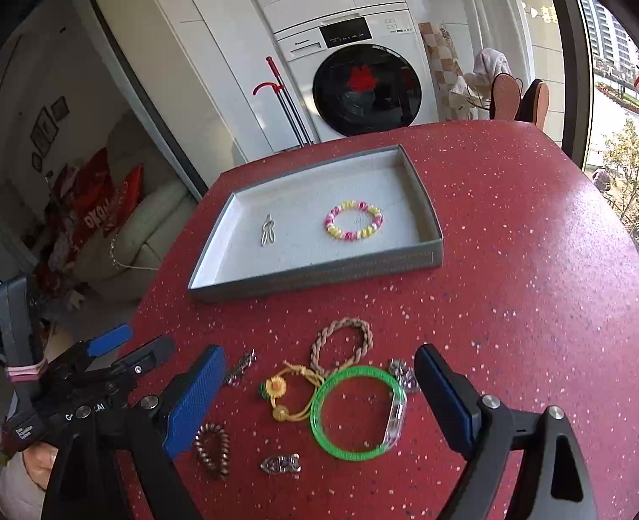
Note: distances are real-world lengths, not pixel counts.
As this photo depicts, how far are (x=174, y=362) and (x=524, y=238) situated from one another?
43.2cm

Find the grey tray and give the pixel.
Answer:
[317, 278]

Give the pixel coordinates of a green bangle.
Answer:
[357,412]

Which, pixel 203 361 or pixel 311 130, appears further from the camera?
pixel 311 130

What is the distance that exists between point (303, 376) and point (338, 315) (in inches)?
2.61

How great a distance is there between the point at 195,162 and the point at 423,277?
1.156 meters

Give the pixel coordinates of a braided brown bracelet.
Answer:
[341, 340]

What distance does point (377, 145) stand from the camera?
447mm

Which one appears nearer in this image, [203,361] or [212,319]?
[203,361]

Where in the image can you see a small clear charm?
[279,463]

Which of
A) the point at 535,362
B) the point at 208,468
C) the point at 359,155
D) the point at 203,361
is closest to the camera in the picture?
the point at 203,361

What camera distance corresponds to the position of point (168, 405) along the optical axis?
6.5cm

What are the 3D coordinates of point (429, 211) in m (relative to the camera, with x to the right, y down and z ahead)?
(0.113, -0.052, 0.252)

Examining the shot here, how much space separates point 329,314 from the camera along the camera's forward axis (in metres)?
0.247

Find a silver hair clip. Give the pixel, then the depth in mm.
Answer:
(266,235), 360 mm

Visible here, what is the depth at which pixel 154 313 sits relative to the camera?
357mm

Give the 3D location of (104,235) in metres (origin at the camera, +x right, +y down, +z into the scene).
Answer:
(-1.319, -0.180, 1.210)

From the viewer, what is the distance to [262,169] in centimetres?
54.7

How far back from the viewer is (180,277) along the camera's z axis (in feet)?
1.275

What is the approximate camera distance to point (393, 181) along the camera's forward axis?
34.9cm

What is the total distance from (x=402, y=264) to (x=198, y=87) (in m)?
1.026

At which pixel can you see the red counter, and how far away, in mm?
(517, 284), 193 mm

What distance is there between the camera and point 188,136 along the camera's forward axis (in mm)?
952
